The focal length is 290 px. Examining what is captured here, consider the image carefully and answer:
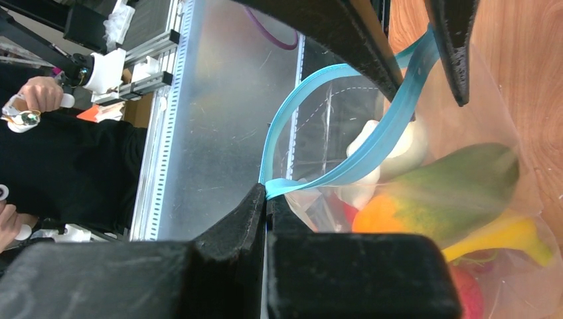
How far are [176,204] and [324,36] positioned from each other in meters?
0.575

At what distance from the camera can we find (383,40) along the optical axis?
0.337 ft

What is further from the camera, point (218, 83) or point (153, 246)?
point (218, 83)

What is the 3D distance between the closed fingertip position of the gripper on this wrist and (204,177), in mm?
431

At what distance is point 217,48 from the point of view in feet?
1.989

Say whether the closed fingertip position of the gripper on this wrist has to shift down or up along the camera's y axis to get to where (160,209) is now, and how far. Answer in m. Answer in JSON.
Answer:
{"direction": "down", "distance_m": 0.096}

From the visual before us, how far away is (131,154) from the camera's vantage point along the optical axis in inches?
39.63

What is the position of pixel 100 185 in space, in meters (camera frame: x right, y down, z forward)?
(-0.581, 0.091, 0.923)

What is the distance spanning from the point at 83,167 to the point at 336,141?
2.872ft

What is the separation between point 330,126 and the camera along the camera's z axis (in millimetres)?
400

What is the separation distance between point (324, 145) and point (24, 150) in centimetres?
90.4

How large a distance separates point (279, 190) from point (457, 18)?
89mm

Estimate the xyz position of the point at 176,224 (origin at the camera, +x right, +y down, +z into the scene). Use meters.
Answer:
(-0.212, 0.138, 0.589)

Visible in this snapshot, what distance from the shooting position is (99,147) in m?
0.971

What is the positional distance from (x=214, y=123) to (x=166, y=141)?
0.177 metres

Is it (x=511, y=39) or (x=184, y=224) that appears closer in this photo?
(x=511, y=39)

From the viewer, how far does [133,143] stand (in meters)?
1.024

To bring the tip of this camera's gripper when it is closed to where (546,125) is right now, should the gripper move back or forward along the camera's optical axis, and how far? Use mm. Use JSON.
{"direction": "forward", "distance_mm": 111}

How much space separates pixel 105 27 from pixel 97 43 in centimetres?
26.1

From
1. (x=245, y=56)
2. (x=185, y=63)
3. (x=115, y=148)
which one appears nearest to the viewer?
(x=245, y=56)

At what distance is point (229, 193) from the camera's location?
1.656 ft

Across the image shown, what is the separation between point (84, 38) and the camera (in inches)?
150.87

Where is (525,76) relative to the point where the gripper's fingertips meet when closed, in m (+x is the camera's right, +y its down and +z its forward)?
(0.248, -0.097, 0.127)

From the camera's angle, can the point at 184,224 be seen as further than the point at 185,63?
No

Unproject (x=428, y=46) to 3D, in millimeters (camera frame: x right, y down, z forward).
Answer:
(60, -45, 113)

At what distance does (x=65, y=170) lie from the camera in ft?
2.865

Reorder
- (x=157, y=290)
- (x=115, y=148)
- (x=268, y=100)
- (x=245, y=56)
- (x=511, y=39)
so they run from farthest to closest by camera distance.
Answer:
1. (x=115, y=148)
2. (x=245, y=56)
3. (x=268, y=100)
4. (x=511, y=39)
5. (x=157, y=290)
